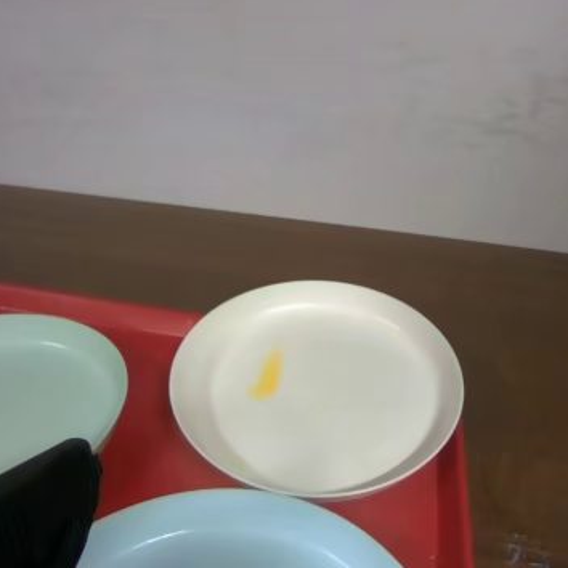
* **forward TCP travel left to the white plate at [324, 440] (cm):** 18
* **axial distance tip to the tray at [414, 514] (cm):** 13
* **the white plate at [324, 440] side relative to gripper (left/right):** left
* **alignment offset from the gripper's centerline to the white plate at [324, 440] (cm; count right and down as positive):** -1, 15
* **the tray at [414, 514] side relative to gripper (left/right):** right
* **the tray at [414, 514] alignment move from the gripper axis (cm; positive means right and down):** 4, 16
